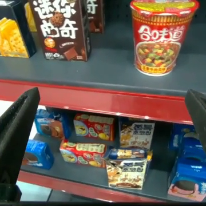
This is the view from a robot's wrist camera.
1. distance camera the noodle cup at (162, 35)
The noodle cup at (162, 35) sits about 0.27 meters away.
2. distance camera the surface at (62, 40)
The surface at (62, 40) sits about 0.35 meters away.
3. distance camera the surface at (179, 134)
The surface at (179, 134) sits about 0.63 meters away.
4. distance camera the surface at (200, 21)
The surface at (200, 21) sits about 0.48 meters away.
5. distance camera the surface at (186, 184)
The surface at (186, 184) sits about 0.51 meters away.
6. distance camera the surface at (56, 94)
The surface at (56, 94) sits about 0.34 meters away.
